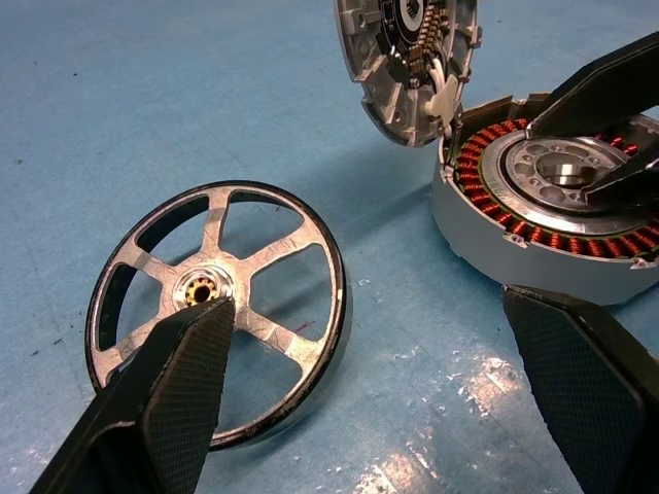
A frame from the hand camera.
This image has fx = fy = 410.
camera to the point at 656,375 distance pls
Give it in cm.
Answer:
6
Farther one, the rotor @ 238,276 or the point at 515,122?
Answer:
point at 515,122
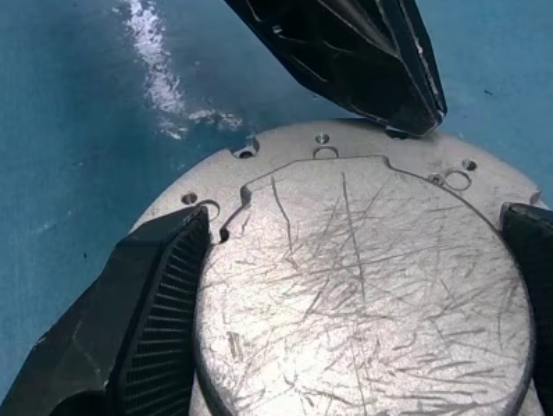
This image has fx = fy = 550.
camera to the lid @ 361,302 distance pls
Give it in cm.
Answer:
9
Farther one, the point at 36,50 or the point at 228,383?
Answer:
point at 36,50
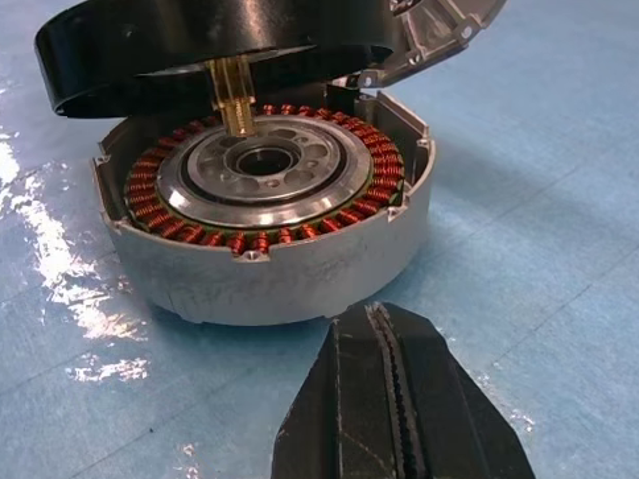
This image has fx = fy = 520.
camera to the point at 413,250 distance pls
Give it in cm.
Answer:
14
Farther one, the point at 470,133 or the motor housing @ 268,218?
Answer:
point at 470,133
